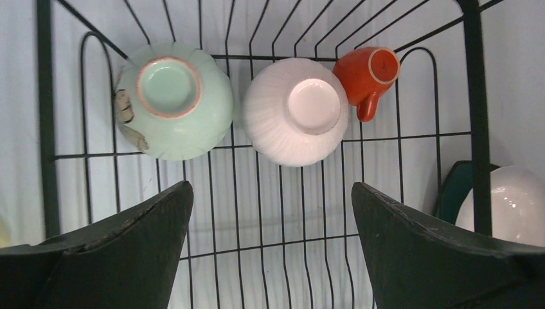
**Question:** More than 2 inches wide: is that true of the pale green bowl located at (173, 103)?
A. No
B. Yes
**Answer:** B

**Question:** For a two-finger grasp, how wide is the ribbed white bowl located at (295, 101)?
A. 4.1 inches
B. 2.6 inches
**Answer:** A

**Question:** Work out which of the pale green bowl located at (173, 103) and the orange cup located at (366, 70) is closer to the camera.
A. the pale green bowl
B. the orange cup
**Answer:** A

